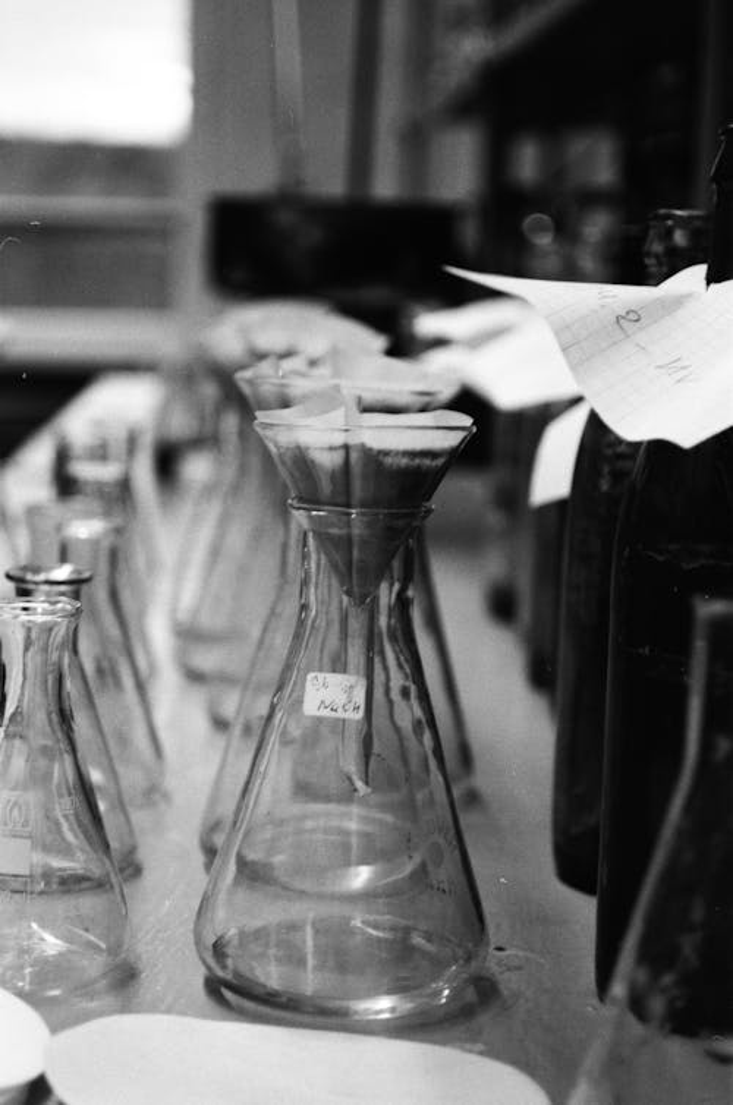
(1) What distance is the conical flask at <349, 786> from the camera at? (in mm) Number only.
Solution: 803
(2) Give me the longest visible dimension of the conical flask at <349, 786>. (in mm) Number only.
Solution: 203
